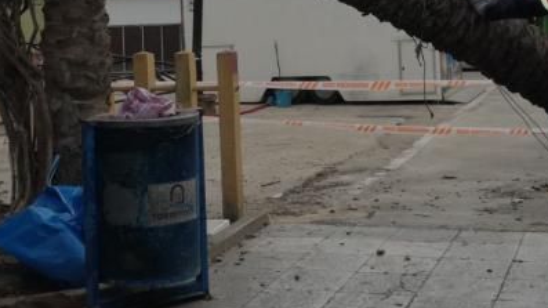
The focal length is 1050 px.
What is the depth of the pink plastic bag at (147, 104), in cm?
583.6
